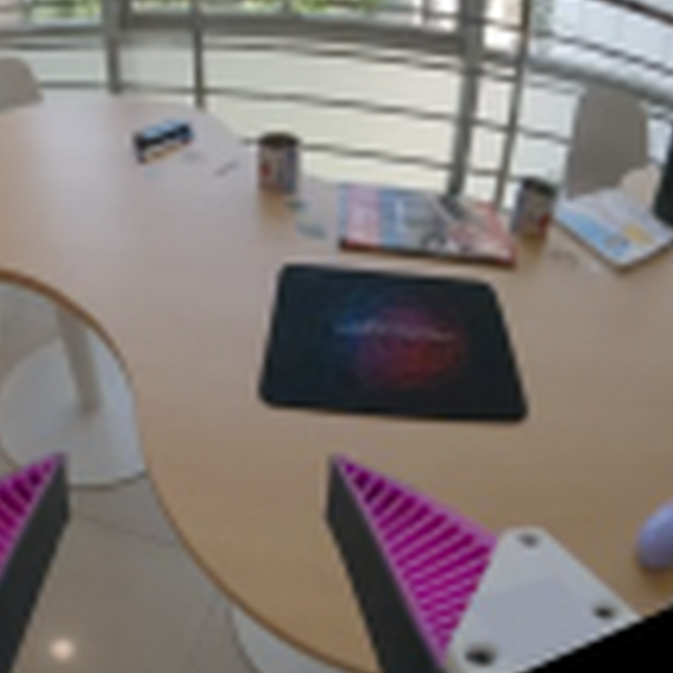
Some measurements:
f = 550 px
How far is the dark mouse mat at (393, 342) from pixel (53, 47)? If something is missing from the image, reply N/A.
235.5 cm.

How far does pixel (128, 525) sit from pixel (619, 456)?
107.1 cm.

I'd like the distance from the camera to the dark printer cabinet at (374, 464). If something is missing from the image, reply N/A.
N/A

Point to the railing, then give the depth in cm. If something is missing from the image, reply N/A.
(248, 15), 189.9 cm

